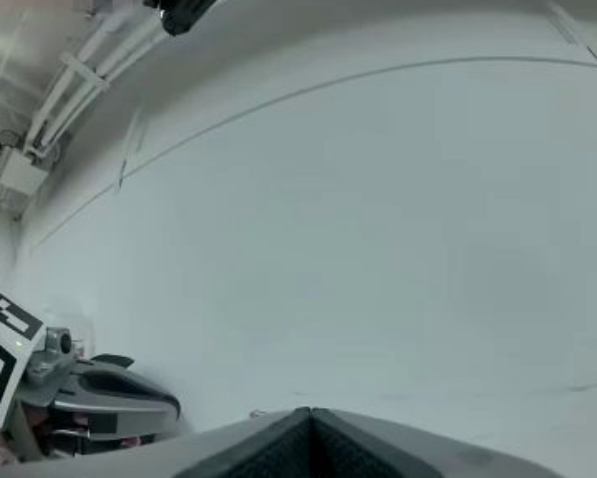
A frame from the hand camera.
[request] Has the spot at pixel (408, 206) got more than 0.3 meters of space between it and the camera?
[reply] yep
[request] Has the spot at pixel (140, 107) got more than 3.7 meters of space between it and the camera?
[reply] nope
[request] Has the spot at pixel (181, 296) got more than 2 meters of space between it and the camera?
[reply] nope
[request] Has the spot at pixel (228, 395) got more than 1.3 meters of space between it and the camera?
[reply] nope
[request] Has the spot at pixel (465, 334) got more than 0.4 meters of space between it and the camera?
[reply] yep
